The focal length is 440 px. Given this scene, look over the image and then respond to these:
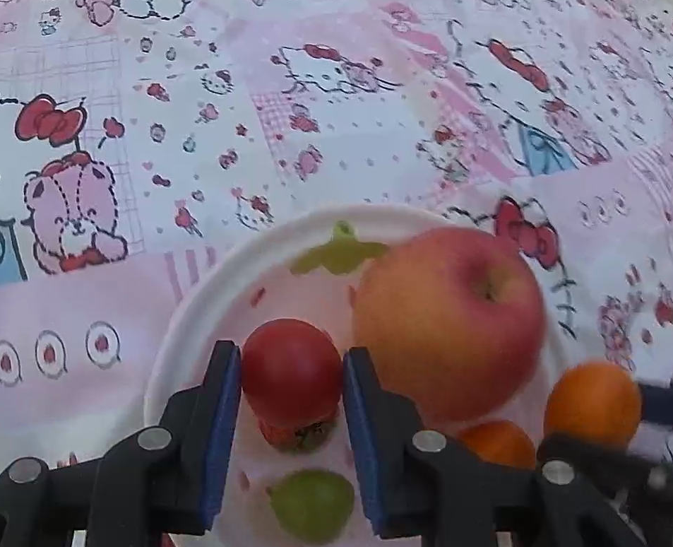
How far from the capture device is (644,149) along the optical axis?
0.290 m

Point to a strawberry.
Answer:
(298,434)

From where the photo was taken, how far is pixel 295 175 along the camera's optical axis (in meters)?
0.207

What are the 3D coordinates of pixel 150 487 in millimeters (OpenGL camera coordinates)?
(-32, -39, -66)

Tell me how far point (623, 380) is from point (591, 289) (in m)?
0.095

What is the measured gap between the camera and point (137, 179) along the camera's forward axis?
182 mm

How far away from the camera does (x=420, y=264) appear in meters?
0.150

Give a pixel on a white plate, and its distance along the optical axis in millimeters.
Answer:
(181, 353), 156 millimeters

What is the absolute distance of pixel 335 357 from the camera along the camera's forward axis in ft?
0.415

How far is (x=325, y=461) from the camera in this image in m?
0.175

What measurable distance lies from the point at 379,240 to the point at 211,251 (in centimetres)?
7.7

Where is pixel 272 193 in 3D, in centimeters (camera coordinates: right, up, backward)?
(-3.0, 3.7, -20.1)

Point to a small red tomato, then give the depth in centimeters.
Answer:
(291, 371), 11.7 centimeters

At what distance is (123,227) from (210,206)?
0.041 metres

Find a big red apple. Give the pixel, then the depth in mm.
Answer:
[450, 321], 140 mm

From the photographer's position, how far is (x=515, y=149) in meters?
0.245

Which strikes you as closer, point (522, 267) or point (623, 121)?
point (522, 267)

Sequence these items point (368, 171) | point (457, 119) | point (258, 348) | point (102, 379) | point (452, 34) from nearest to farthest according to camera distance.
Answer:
point (258, 348) < point (102, 379) < point (368, 171) < point (457, 119) < point (452, 34)

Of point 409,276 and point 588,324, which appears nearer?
point 409,276

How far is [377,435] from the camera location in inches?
3.30

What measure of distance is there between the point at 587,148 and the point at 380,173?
173 mm
